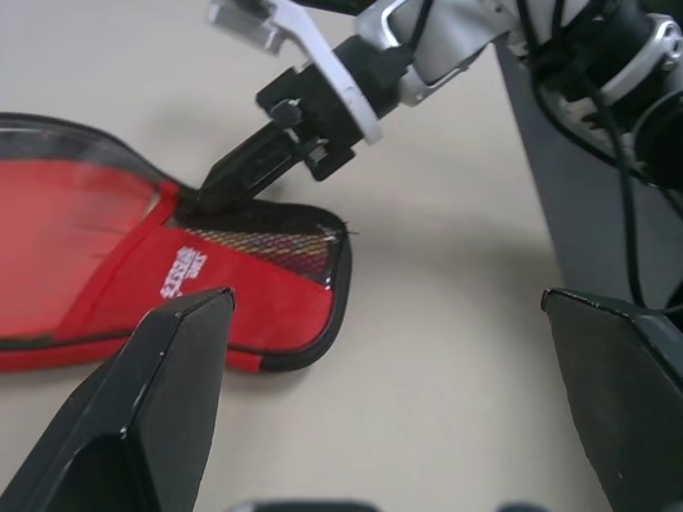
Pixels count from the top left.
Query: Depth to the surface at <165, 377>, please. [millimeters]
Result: About 66 mm.
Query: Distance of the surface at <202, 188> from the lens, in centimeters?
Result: About 30.7 cm.
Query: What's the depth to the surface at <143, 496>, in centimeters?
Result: About 6.2 cm.
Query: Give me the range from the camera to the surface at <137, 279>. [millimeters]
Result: About 266 mm.
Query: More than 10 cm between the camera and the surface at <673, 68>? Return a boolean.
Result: True
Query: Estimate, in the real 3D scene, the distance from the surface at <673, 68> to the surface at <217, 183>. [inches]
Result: About 10.6 in.
